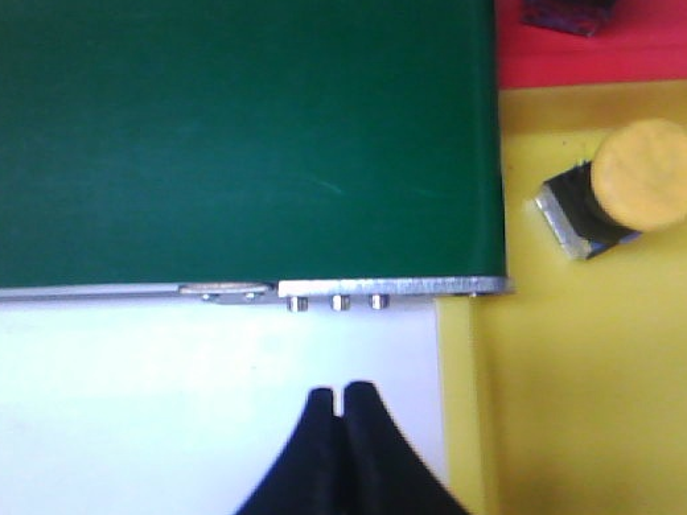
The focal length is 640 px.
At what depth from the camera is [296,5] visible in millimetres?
236

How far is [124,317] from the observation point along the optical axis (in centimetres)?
30.0

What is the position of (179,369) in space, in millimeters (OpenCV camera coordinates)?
(-75, 51, 295)

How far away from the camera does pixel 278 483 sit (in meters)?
0.082

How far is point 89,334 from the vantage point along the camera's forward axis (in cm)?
29.9

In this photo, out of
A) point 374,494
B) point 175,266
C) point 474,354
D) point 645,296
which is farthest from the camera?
point 645,296

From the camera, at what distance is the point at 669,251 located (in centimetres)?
28.9

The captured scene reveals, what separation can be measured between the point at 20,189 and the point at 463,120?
0.158 m

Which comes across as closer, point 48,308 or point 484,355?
point 484,355

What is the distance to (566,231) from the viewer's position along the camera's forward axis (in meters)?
0.275

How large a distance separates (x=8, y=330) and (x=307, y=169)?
172mm

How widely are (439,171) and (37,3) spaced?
158mm

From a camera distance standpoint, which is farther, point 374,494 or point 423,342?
point 423,342

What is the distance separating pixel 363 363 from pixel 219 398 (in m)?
0.067

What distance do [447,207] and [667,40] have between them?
0.155 meters

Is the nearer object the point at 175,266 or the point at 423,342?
the point at 175,266

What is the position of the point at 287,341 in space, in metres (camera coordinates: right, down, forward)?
(-0.026, 0.038, 0.295)

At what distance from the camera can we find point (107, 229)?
228mm

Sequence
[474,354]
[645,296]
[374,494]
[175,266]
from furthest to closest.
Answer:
[645,296] > [474,354] > [175,266] > [374,494]

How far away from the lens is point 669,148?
0.707ft

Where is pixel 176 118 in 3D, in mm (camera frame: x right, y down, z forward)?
(-60, -50, 232)

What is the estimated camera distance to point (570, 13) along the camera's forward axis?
0.927 feet

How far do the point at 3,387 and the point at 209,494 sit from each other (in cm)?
10.6
